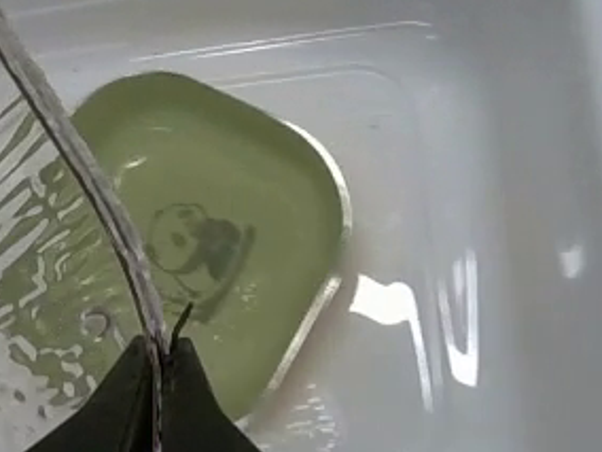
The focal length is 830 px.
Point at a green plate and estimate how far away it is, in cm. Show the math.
Pixel: (236, 200)
Endpoints: (172, 75), (300, 346)
Span in the image = √((300 − 172)² + (346 − 75)²) = 300 px
Actual span ≈ 13.4 cm
Distance = focal length × actual span ÷ span in the image = 830 × 13.4 ÷ 300 = 37.1 cm
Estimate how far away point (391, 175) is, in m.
0.39
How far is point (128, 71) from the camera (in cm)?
42.9
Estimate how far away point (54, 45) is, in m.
0.43
